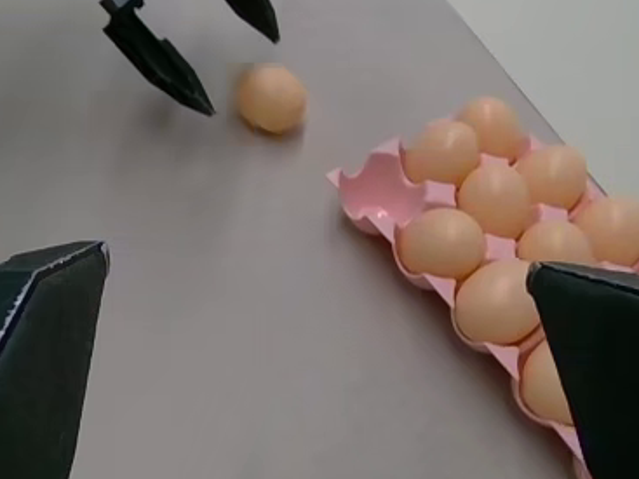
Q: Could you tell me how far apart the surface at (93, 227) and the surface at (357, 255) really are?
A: 14.5 cm
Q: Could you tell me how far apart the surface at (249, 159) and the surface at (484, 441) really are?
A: 20.2 cm
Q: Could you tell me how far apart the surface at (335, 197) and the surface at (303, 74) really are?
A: 10.7 cm
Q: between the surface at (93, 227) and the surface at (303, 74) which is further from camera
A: The surface at (303, 74)
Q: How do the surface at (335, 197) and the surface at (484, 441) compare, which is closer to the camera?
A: The surface at (484, 441)
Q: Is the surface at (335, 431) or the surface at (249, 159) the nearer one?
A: The surface at (335, 431)
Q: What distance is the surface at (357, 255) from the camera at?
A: 39.0 cm
